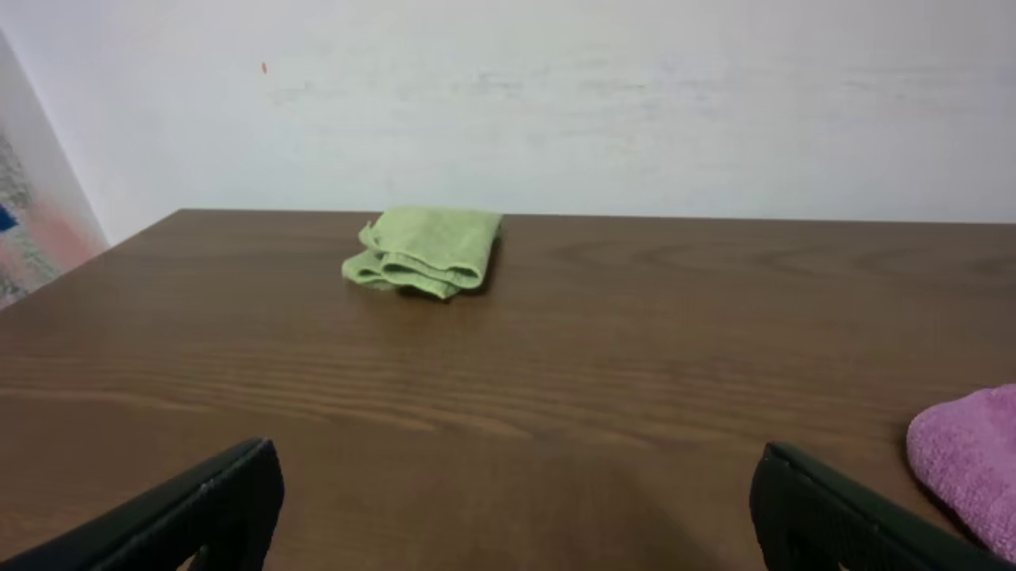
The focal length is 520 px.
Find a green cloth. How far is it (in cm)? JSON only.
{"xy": [429, 243], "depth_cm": 48.3}
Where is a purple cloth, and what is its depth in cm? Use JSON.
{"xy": [961, 435], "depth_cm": 30.8}
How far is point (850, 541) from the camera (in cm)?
6.9
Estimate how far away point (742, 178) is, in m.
0.598
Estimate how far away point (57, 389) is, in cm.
38.5
